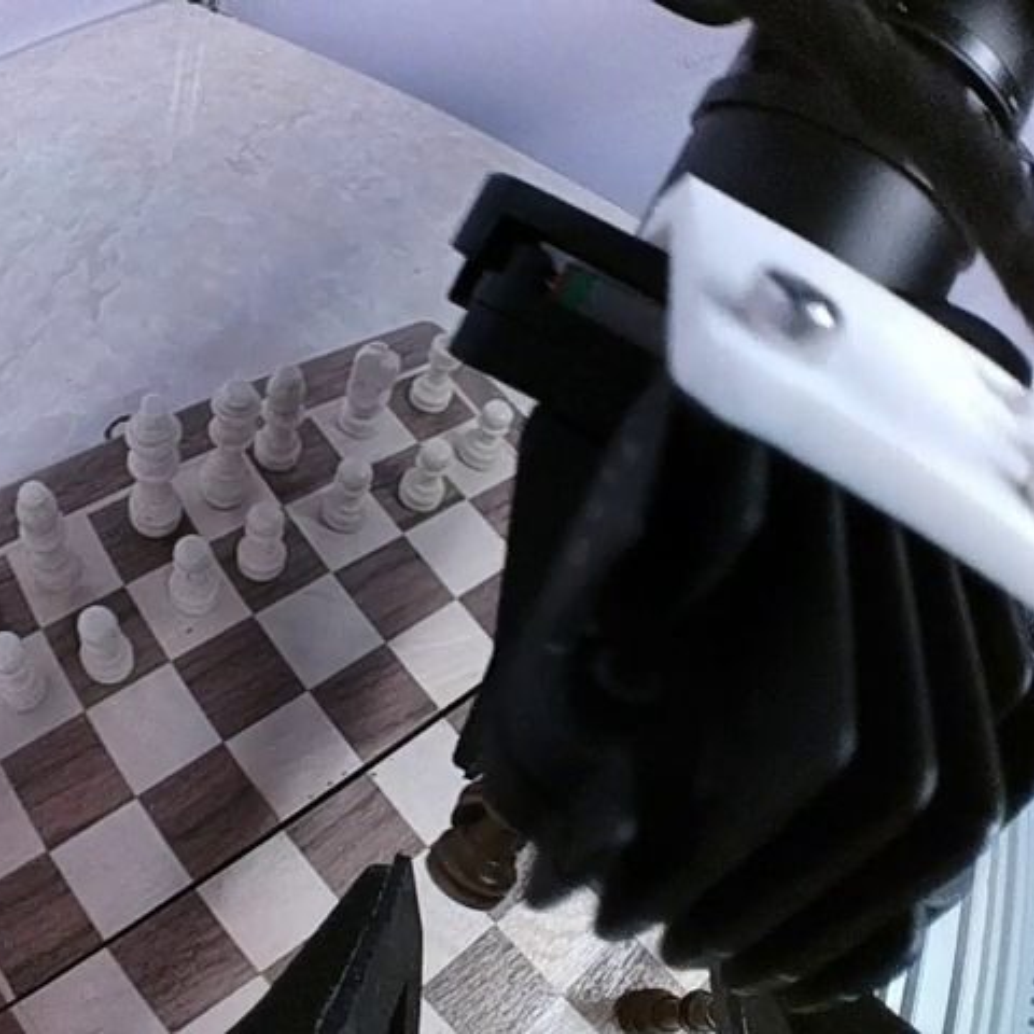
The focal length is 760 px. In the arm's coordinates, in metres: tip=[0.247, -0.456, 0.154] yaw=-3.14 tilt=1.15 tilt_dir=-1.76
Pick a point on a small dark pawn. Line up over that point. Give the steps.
Small dark pawn: at (472, 862)
Going straight down, the gripper lands at: (563, 895)
Offset right in the picture ~ -0.004 m
Offset up in the picture ~ 0.010 m
Picture right, in the arm's axes = (cos(yaw), sin(yaw)) = (cos(-3.14), sin(-3.14)) = (-1.000, -0.002)
Picture up, in the arm's axes = (-sin(yaw), cos(yaw)) = (0.002, -1.000)
Move = offset right * picture right + offset up * picture up = -0.004 * (-1.000, -0.002) + 0.010 * (0.002, -1.000) = (0.004, -0.010) m
New position = tip + move = (0.247, -0.456) + (0.004, -0.010) = (0.251, -0.466) m
Distance to move = sqrt(0.004**2 + (-0.010)**2) = 0.011 m
Lined up already (within 0.02 m)? 0.011 < 0.02, so yes
